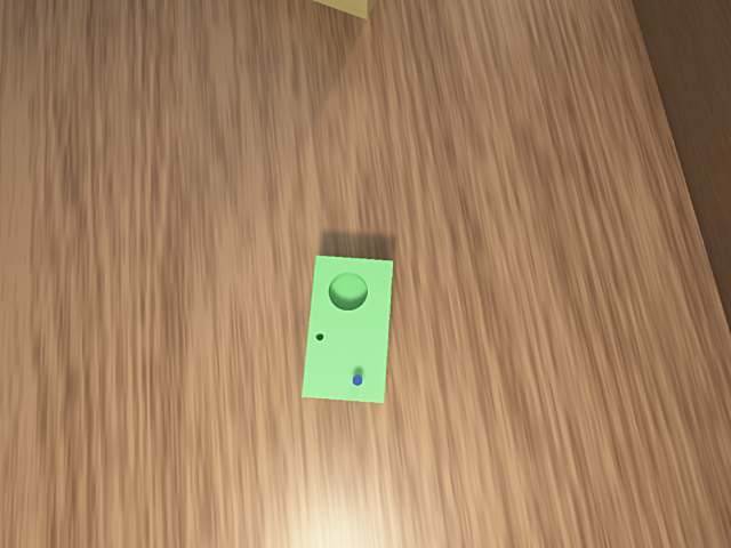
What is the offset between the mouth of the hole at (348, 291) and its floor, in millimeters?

11 mm

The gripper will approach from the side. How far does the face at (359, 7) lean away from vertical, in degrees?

0°

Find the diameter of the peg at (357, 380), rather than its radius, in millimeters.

6 mm

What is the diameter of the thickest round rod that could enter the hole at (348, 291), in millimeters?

24 mm

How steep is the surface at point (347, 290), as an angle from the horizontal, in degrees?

0°

